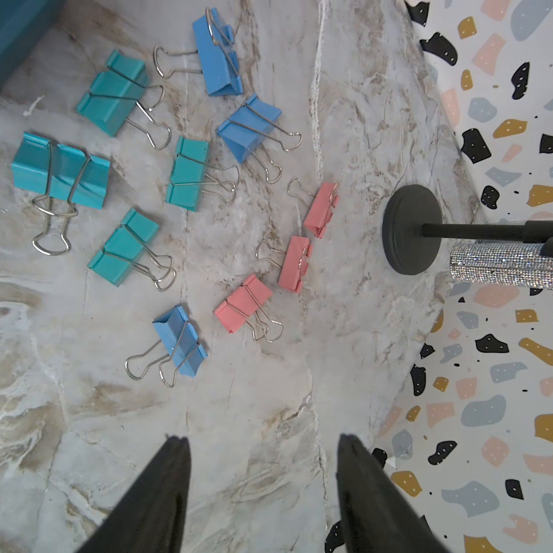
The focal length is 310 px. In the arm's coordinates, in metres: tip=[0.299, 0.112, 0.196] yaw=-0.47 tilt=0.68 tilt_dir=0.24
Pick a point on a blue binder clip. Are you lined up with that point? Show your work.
Blue binder clip: pixel (244, 129)
Going straight down, the gripper lands at: (147, 332)
Gap right in the image ≈ 0.074 m
Gap up in the image ≈ 0.159 m
Image right, in the arm's axes = (cos(yaw), sin(yaw)) = (cos(-0.47), sin(-0.47)) = (0.892, -0.453)
Image up, in the arm's axes = (-sin(yaw), cos(yaw)) = (0.453, 0.892)
Move = gap right · image right + gap up · image up = 0.074 · (0.892, -0.453) + 0.159 · (0.453, 0.892) = (0.138, 0.108) m
Target = tip + move = (0.299, 0.112) + (0.138, 0.108) = (0.437, 0.220) m
Distance to move = √(0.138² + 0.108²) = 0.175 m
Lined up (within 0.02 m)? 0.175 ≥ 0.02, so no
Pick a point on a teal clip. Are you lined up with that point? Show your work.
Teal clip: pixel (189, 177)
Going straight down, the gripper lands at: (147, 332)
Gap right in the image ≈ 0.028 m
Gap up in the image ≈ 0.115 m
Image right, in the arm's axes = (cos(yaw), sin(yaw)) = (cos(-0.47), sin(-0.47)) = (0.892, -0.453)
Image up, in the arm's axes = (-sin(yaw), cos(yaw)) = (0.453, 0.892)
Move = gap right · image right + gap up · image up = 0.028 · (0.892, -0.453) + 0.115 · (0.453, 0.892) = (0.077, 0.090) m
Target = tip + move = (0.299, 0.112) + (0.077, 0.090) = (0.376, 0.202) m
Distance to move = √(0.077² + 0.090²) = 0.118 m
Lined up (within 0.02 m)? 0.118 ≥ 0.02, so no
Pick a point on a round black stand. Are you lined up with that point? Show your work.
Round black stand: pixel (413, 206)
Going straight down, the gripper lands at: (147, 332)
Gap right in the image ≈ 0.320 m
Gap up in the image ≈ 0.122 m
Image right, in the arm's axes = (cos(yaw), sin(yaw)) = (cos(-0.47), sin(-0.47)) = (0.892, -0.453)
Image up, in the arm's axes = (-sin(yaw), cos(yaw)) = (0.453, 0.892)
Move = gap right · image right + gap up · image up = 0.320 · (0.892, -0.453) + 0.122 · (0.453, 0.892) = (0.341, -0.036) m
Target = tip + move = (0.299, 0.112) + (0.341, -0.036) = (0.640, 0.076) m
Distance to move = √(0.341² + (-0.036)²) = 0.343 m
Lined up (within 0.02 m)? 0.343 ≥ 0.02, so no
